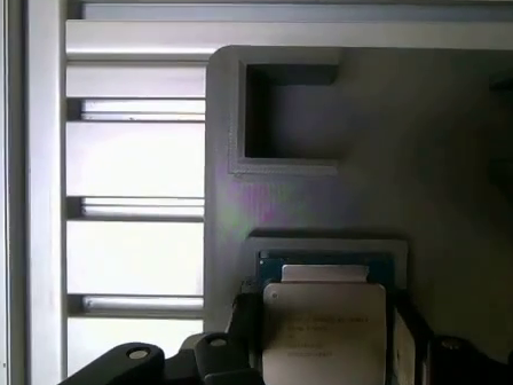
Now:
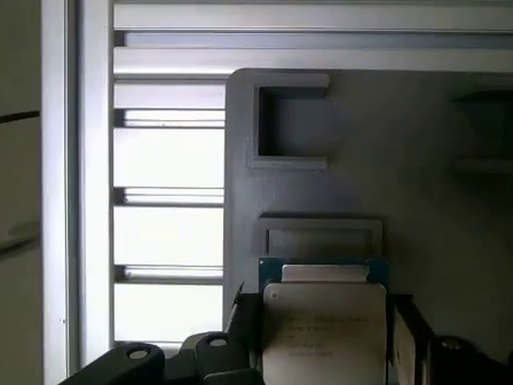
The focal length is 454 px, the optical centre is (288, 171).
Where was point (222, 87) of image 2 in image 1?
[202, 71]
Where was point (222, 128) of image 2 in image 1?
[202, 123]
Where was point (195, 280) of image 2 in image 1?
[168, 312]
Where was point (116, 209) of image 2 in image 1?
[69, 223]
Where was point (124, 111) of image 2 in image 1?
[81, 101]
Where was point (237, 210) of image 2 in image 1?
[221, 226]
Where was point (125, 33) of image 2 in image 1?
[81, 3]
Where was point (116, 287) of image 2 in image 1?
[70, 321]
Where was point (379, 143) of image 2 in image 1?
[401, 142]
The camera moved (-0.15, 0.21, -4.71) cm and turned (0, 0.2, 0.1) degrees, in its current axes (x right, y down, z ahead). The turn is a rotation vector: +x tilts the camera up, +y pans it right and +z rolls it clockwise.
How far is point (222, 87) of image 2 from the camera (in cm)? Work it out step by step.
In image 1: (202, 71)
Lens distortion: small
Corrected for the turn = (202, 71) rotated by (0, -0.2, -0.1) degrees = (200, 71)
Disparity in x = 200 − 222 = -22 px
Pixels from centre = 200 − 288 = -88 px
Depth = (focal length × move right − pixels from centre × move ahead) / disparity = (454 × (-0.15) − (-88) × (-4.71)) / (-22) = (-68.1 − 414.48) / (-22) = -482.58 / (-22) = 21.9 cm
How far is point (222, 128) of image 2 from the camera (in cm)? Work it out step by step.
In image 1: (202, 123)
Lens distortion: small
Corrected for the turn = (202, 123) rotated by (0, -0.2, -0.1) degrees = (200, 123)
Disparity in x = 200 − 222 = -22 px
Pixels from centre = 200 − 288 = -88 px
Depth = (focal length × move right − pixels from centre × move ahead) / disparity = (454 × (-0.15) − (-88) × (-4.71)) / (-22) = (-68.1 − 414.48) / (-22) = -482.58 / (-22) = 21.9 cm
